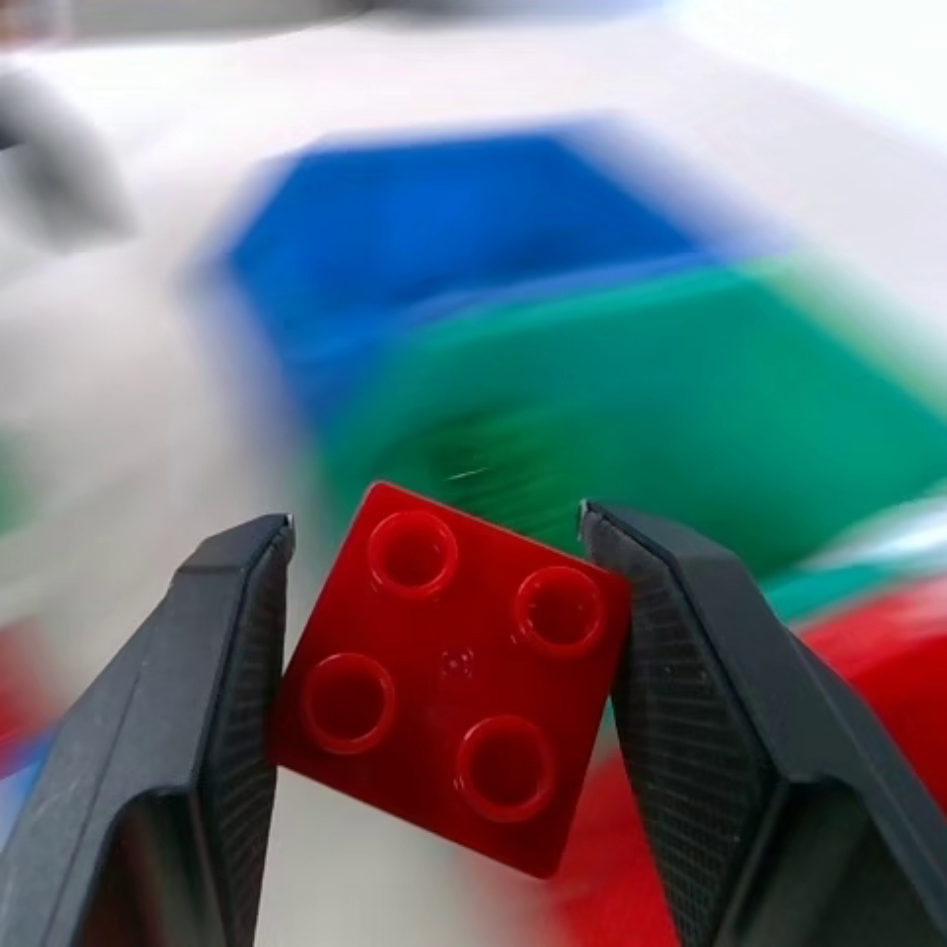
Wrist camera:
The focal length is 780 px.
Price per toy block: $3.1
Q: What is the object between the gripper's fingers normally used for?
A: Building things in play
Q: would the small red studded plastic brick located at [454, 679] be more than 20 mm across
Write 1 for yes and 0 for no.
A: 1
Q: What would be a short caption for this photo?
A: Gripper holding a red toy brick
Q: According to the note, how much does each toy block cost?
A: Each toy block costs $3.1.
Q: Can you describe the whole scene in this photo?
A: A black two-fingered gripper holds a red plastic block with four hollow round studs. Behind it, blurred by motion, are large blue, green and red shapes on a pale surface.
